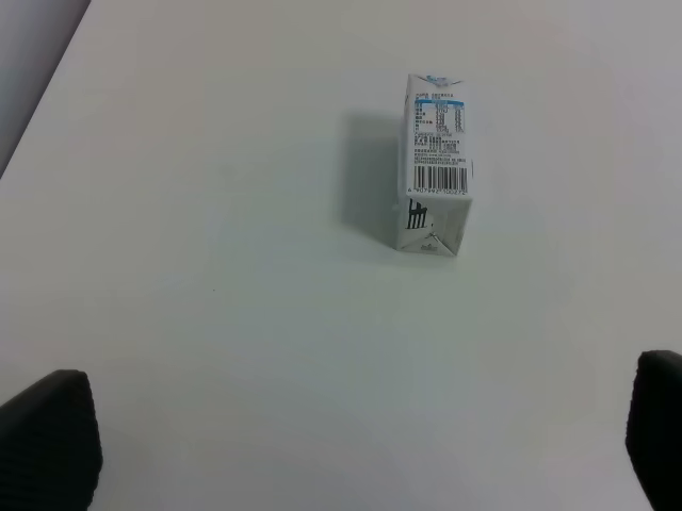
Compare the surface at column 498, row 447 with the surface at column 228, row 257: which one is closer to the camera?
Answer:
the surface at column 498, row 447
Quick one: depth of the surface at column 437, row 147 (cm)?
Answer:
39.2 cm
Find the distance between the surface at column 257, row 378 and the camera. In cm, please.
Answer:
37.7 cm
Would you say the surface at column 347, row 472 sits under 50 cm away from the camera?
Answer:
yes
